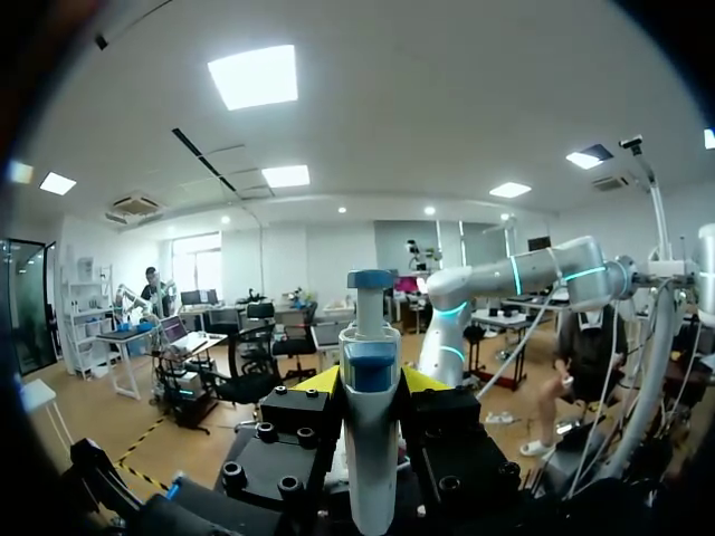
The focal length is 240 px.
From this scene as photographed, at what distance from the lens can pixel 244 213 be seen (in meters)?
3.82

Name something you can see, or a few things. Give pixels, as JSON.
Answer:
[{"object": "pipette", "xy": [371, 447]}]

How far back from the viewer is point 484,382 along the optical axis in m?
2.24

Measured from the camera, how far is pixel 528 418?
1396 millimetres

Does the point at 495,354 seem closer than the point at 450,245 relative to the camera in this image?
Yes

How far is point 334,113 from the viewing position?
5.515 ft

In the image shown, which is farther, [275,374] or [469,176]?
[469,176]

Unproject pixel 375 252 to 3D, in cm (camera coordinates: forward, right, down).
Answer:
(553.6, 16.0, -62.2)

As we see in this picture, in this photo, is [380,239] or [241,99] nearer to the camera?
[241,99]

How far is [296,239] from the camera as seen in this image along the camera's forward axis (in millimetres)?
5116

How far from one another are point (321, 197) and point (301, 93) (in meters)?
2.33

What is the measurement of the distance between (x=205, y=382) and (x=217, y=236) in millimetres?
3965

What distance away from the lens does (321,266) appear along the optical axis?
524.3 centimetres

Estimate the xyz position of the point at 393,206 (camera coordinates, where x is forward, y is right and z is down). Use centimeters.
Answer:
(446.3, 48.2, -143.4)

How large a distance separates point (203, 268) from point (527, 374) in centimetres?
648.8

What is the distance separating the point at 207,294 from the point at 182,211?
2117mm

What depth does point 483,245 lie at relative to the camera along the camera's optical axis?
606.5 cm

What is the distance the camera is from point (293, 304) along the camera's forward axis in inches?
156.66
